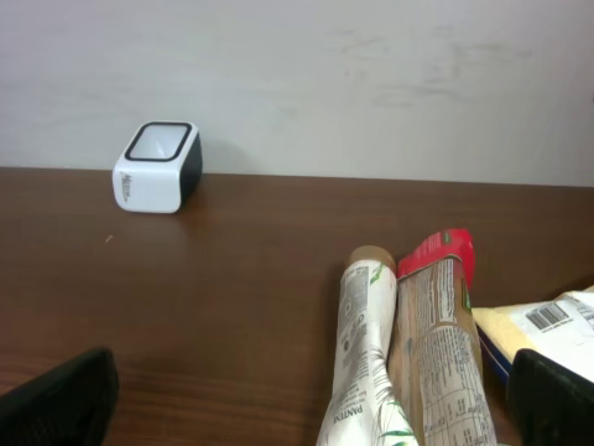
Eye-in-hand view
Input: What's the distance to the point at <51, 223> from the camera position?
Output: approx. 51.8 cm
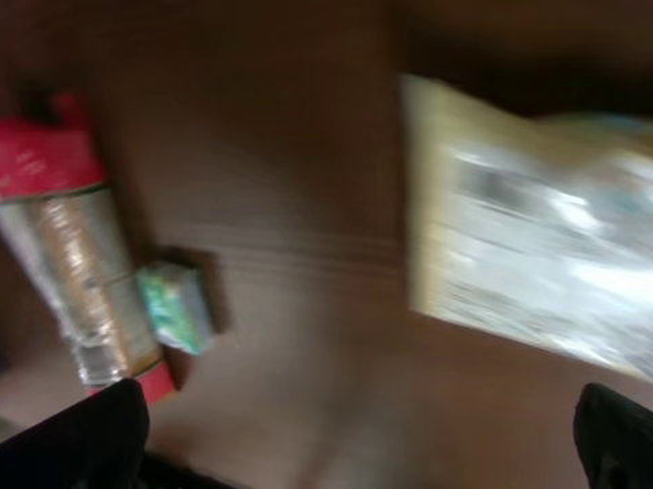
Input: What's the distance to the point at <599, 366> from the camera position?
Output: approx. 23.0 cm
